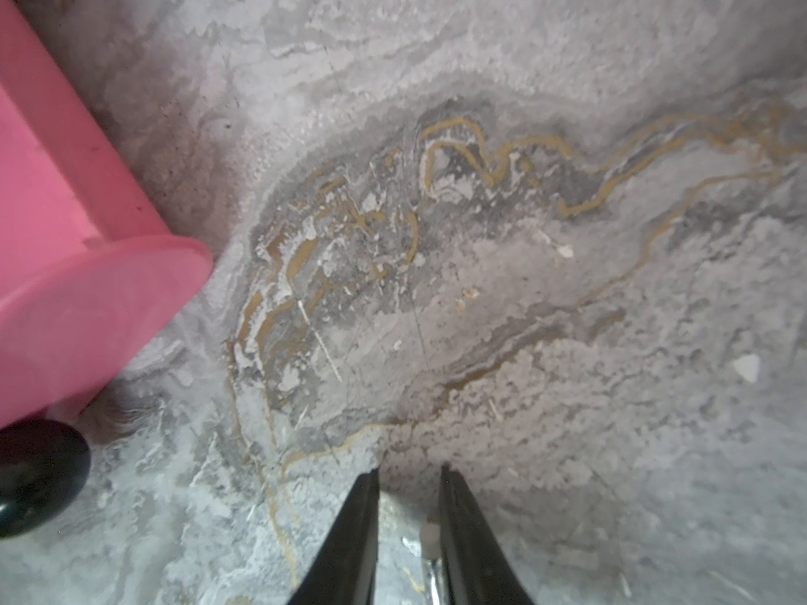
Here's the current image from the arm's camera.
Q1. Is the tool tip left of the round black knob? Yes or no?
A1. No.

Q2. From this vantage point, how far off is the round black knob?
A2. Roughly 9.1 cm from the viewpoint.

